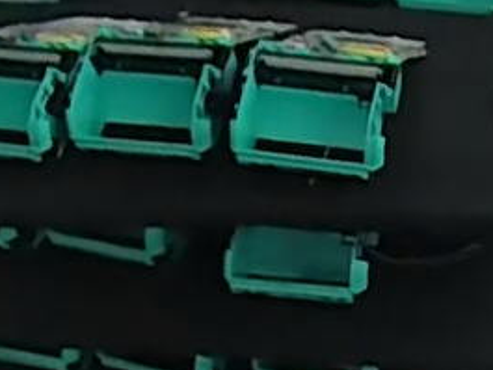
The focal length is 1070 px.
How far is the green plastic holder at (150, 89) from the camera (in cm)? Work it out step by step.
Edge pixels: (77, 71), (234, 70)
True size ~ 7.4 cm
Size in the image = sqrt((234 - 77)**2 + (71 - 70)**2) = 157 px
Distance from the camera = focal length * true size / size in the image = 1070 * 7.4 / 157 = 50.4 cm
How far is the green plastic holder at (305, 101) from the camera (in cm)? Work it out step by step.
Edge pixels: (242, 74), (398, 105)
True size ~ 7.2 cm
Size in the image = sqrt((398 - 242)**2 + (105 - 74)**2) = 159 px
Distance from the camera = focal length * true size / size in the image = 1070 * 7.2 / 159 = 48.5 cm
